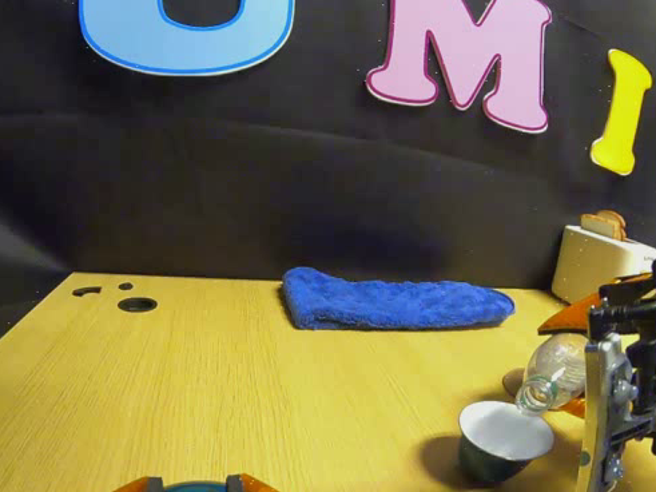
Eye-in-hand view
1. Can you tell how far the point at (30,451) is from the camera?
20.9 cm
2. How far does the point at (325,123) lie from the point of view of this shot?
58.4 cm
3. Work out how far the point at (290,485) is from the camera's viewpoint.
24.9 cm
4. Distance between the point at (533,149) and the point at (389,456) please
64.7 cm
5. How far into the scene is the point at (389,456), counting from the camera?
29.9 cm
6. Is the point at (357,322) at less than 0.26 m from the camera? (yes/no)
no
